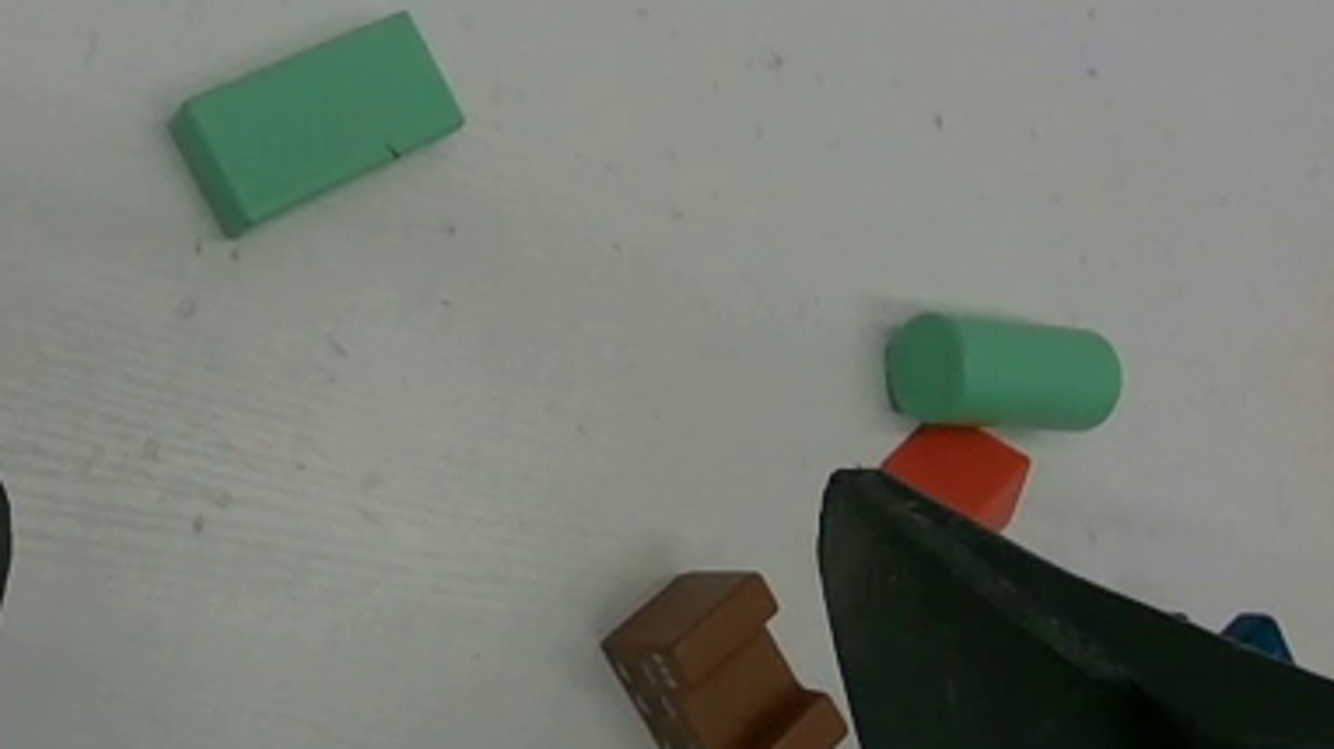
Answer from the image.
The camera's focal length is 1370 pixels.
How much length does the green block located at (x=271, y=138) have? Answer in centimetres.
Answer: 6.1 cm.
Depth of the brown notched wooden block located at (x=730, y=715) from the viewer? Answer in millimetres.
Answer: 304 mm.
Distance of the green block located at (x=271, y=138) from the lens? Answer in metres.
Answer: 0.290 m.
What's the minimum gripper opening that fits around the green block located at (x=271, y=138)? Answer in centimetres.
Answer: 2.9 cm.
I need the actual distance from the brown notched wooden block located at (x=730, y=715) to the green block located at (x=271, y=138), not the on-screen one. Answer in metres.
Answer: 0.162 m.
